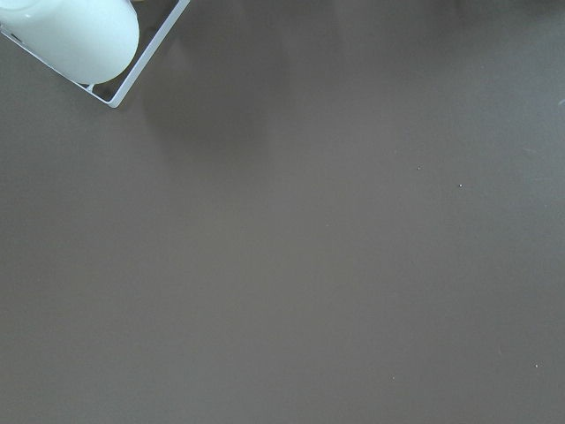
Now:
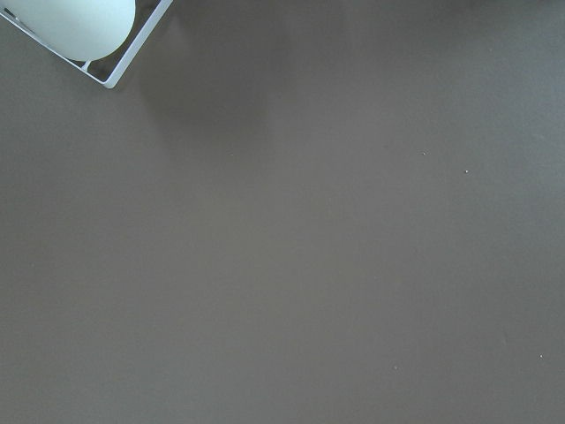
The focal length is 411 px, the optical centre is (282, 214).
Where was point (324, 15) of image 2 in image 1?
[321, 35]
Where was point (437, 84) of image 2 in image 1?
[431, 101]
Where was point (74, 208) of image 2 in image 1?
[80, 224]
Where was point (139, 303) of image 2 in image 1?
[142, 316]
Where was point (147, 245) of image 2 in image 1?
[151, 259]
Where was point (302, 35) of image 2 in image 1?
[299, 55]
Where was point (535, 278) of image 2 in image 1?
[529, 289]
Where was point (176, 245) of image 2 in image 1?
[178, 259]
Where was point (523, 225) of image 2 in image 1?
[517, 238]
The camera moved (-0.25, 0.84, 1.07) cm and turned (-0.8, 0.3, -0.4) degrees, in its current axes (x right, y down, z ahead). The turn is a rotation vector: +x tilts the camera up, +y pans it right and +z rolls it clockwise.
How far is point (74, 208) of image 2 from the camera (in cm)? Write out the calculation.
Match in image 1: (80, 224)
Lens distortion: small
Corrected for the turn = (80, 224) rotated by (0.8, -0.3, 0.4) degrees = (77, 217)
Disparity in y = 217 - 208 = 9 px, too small to triangulate
Depth ≈ 37.1 cm
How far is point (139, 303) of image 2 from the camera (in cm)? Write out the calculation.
Match in image 1: (142, 316)
Lens distortion: small
Corrected for the turn = (142, 316) rotated by (0.8, -0.3, 0.4) degrees = (139, 309)
Disparity in y = 309 - 303 = 6 px, too small to triangulate
Depth ≈ 36.9 cm
